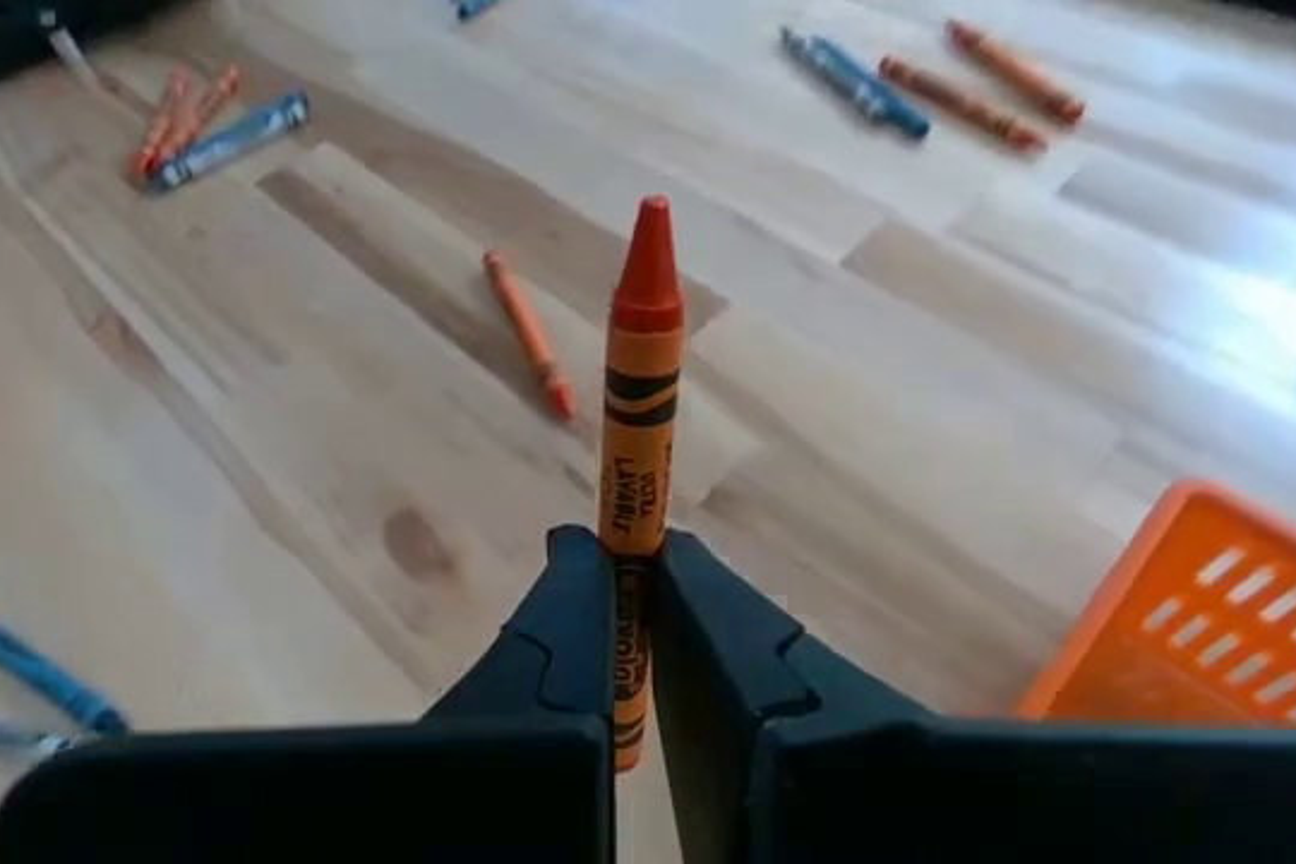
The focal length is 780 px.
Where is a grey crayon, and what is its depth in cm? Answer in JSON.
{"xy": [282, 116], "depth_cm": 40.7}
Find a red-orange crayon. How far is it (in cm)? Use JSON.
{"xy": [896, 70], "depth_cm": 38.0}
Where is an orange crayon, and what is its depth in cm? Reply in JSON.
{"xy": [526, 325], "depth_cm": 30.4}
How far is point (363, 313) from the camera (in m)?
0.33
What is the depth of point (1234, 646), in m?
0.20
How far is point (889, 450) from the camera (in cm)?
26.3
